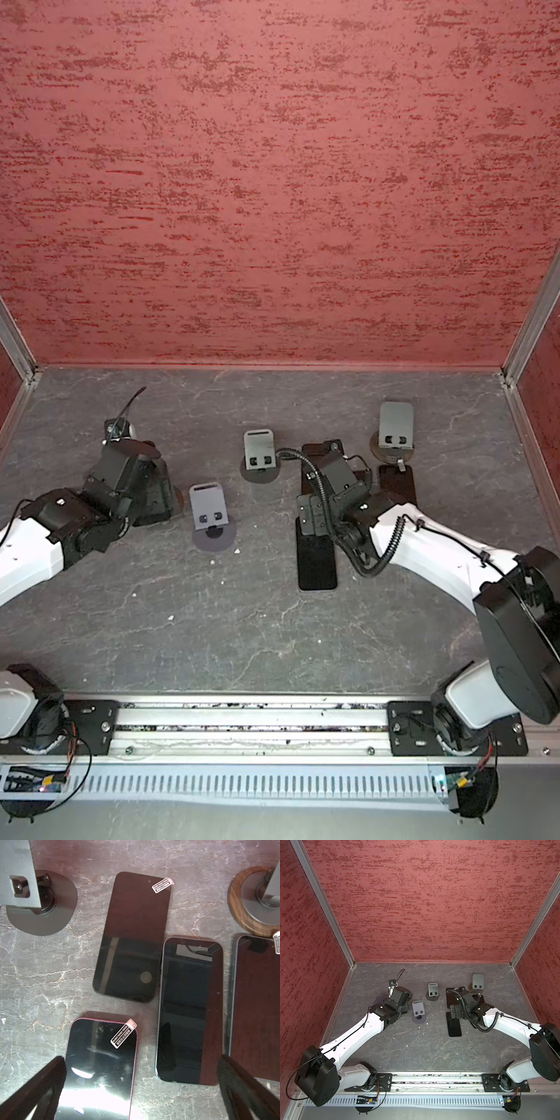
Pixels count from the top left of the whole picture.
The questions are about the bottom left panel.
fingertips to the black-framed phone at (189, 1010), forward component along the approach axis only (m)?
about 0.076m
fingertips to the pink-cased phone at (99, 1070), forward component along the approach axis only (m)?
about 0.039m
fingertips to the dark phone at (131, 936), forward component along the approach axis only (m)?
about 0.123m
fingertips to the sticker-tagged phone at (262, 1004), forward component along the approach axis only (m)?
about 0.082m
